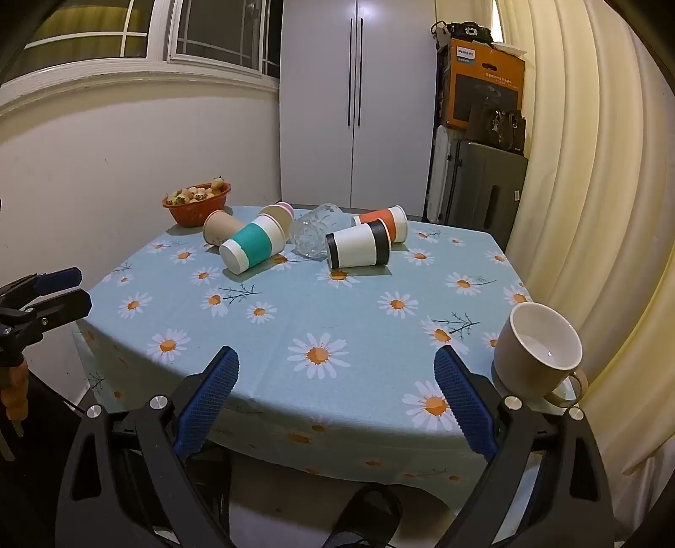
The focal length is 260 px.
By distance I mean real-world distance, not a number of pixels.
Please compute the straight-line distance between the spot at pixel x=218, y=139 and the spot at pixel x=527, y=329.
Roughly 132.5 cm
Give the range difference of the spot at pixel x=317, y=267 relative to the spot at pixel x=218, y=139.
Roughly -60.3 cm
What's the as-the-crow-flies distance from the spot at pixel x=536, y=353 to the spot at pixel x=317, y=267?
Roughly 34.5 cm
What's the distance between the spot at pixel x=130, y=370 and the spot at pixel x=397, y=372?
Roughly 37.3 cm
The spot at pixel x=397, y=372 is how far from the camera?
Roughly 25.1 cm
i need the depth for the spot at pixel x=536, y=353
Roughly 23.0 cm
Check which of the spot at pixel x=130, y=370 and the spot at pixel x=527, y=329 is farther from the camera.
The spot at pixel x=130, y=370
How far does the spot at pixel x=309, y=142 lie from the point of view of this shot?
Roughly 154.9 cm
